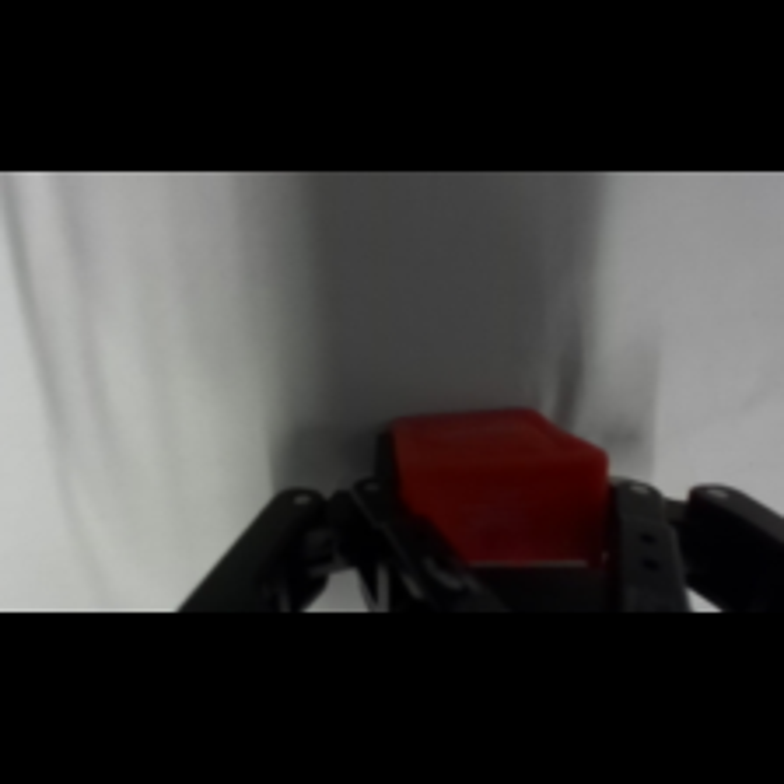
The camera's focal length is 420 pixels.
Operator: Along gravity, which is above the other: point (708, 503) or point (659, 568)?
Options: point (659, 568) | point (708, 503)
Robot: point (659, 568)
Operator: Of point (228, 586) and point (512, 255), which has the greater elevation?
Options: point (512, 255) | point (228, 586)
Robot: point (228, 586)
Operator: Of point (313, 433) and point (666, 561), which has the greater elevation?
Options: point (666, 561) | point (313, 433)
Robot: point (666, 561)
